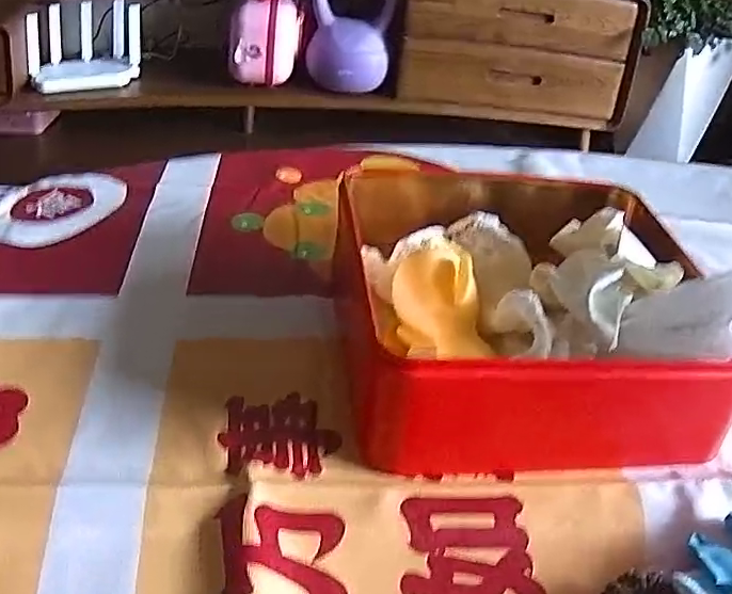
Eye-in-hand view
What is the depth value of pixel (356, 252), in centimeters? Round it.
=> Around 37 centimeters
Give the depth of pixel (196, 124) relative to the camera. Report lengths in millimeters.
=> Around 1846 millimeters
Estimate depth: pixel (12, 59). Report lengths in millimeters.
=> Around 1536 millimeters
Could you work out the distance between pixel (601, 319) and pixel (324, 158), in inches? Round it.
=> Around 12 inches
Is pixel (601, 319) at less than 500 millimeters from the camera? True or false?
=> True
